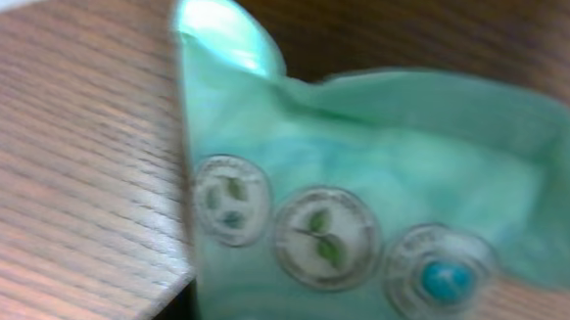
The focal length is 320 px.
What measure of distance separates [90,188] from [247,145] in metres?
0.050

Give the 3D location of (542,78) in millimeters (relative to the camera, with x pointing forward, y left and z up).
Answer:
(81, -65, 20)

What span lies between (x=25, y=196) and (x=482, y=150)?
12.8cm

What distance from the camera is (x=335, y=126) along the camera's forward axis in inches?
3.09

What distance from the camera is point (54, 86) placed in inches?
3.21

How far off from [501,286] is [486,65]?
0.226 feet

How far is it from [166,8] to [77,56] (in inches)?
1.04

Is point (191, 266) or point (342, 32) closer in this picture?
point (342, 32)

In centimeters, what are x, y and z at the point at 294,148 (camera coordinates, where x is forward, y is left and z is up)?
(7.8, -0.2, 0.3)

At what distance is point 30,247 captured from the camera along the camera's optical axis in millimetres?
98

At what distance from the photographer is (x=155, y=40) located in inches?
3.07

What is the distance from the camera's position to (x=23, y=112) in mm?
84

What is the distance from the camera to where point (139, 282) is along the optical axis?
0.102 m

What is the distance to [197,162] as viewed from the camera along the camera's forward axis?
8.3 cm

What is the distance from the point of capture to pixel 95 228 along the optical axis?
9.5 centimetres

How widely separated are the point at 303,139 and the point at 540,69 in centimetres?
6.2

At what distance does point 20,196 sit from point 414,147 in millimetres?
113

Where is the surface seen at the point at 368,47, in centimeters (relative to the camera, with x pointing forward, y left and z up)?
(7.8, -2.0, 2.8)

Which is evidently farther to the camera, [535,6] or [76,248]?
[76,248]

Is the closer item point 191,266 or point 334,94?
point 334,94

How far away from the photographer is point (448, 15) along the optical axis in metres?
0.076
